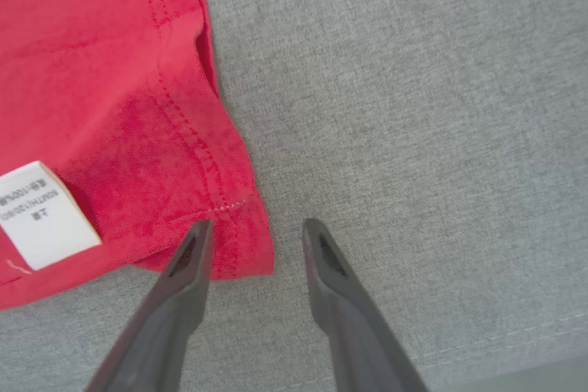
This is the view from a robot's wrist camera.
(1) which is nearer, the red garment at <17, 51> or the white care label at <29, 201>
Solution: the white care label
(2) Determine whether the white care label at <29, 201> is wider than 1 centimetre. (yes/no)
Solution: yes
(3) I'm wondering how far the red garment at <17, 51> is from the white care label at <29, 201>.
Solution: 6 centimetres
